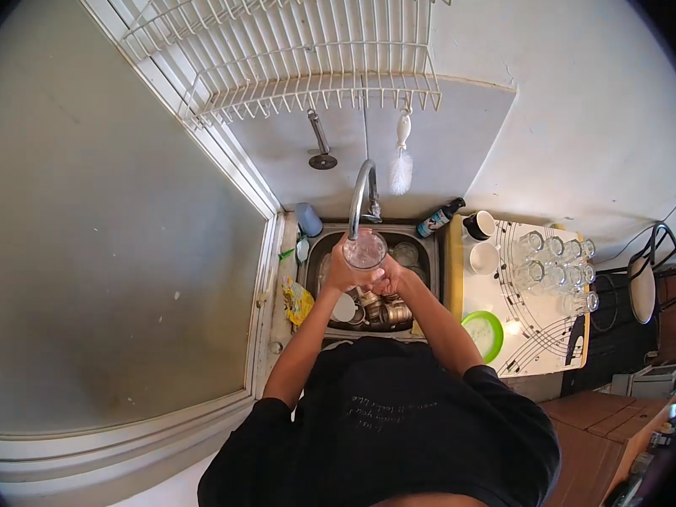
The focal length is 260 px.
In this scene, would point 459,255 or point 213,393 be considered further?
point 459,255

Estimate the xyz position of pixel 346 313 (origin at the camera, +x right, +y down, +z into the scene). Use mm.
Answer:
(30, 193, 831)

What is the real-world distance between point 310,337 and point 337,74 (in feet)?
1.596

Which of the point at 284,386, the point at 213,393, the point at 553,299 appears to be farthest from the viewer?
the point at 553,299

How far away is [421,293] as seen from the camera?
1.745 feet

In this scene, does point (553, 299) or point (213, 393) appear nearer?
point (213, 393)

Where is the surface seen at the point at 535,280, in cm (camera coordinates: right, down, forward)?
(57.0, 7.2, 58.6)

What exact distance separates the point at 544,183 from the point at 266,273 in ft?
3.243

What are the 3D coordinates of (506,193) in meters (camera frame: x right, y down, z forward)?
(0.538, -0.192, 0.686)

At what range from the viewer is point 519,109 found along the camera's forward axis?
0.369 m

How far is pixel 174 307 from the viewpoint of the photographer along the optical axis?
44.1cm

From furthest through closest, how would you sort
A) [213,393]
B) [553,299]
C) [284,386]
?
[553,299], [213,393], [284,386]

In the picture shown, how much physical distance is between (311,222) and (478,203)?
55.2 centimetres

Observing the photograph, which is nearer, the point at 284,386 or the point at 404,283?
the point at 284,386

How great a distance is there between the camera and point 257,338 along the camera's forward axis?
0.748 meters

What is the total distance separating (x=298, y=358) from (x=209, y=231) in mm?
356

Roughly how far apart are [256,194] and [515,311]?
2.847 feet

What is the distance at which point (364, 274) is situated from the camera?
501 mm

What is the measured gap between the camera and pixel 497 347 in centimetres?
59.6

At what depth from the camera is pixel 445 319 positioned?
1.540 ft

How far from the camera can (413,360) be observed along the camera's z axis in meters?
0.502

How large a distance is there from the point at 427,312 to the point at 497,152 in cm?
43.0

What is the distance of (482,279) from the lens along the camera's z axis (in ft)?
2.317
